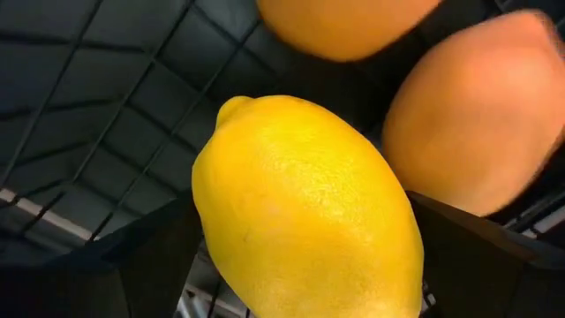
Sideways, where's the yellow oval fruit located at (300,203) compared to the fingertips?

Roughly 0.6 centimeters to the left for the yellow oval fruit located at (300,203).

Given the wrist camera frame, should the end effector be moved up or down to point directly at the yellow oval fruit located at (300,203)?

Should be up.

